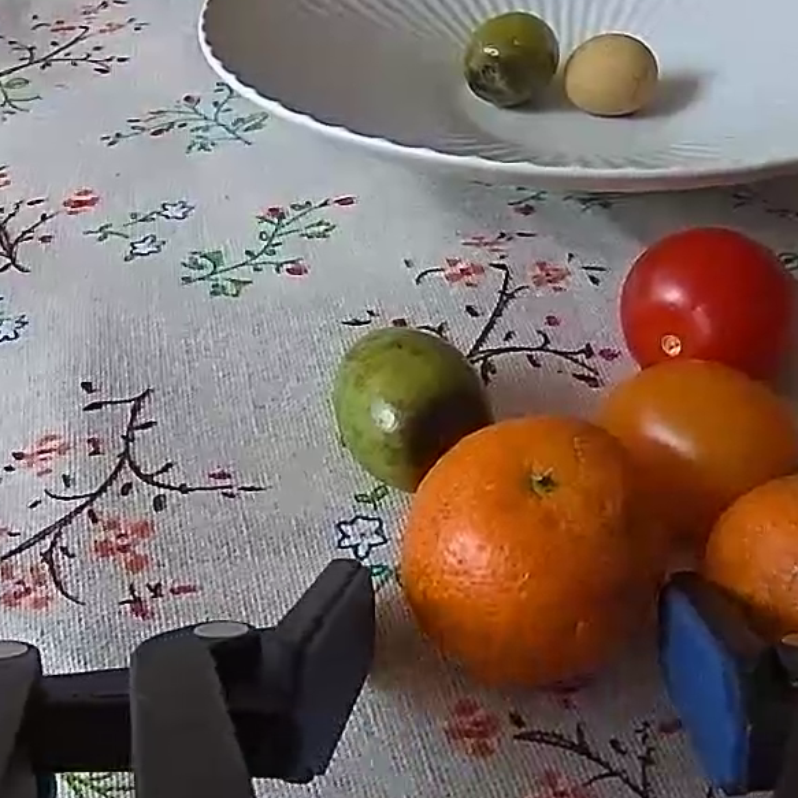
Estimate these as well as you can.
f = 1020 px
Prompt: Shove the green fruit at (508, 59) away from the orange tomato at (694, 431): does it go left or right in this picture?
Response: Left

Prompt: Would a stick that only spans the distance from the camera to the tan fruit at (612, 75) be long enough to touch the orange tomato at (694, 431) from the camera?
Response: Yes

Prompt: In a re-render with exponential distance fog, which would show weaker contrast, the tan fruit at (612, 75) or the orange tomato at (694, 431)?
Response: The tan fruit

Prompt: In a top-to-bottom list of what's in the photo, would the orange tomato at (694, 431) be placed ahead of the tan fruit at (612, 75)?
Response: No

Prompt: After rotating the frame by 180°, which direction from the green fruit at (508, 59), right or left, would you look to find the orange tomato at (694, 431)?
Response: Left

